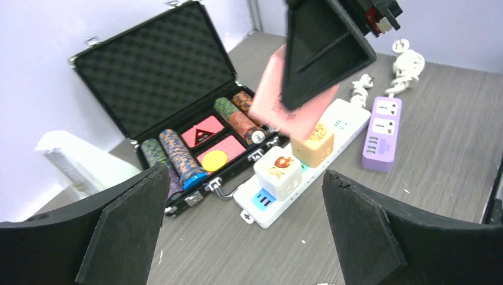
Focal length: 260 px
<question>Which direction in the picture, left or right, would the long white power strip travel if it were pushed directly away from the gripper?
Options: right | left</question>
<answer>right</answer>
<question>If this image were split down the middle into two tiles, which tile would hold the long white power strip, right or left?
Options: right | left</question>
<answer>right</answer>
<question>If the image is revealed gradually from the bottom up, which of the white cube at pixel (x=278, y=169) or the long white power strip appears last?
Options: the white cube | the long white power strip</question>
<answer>the long white power strip</answer>
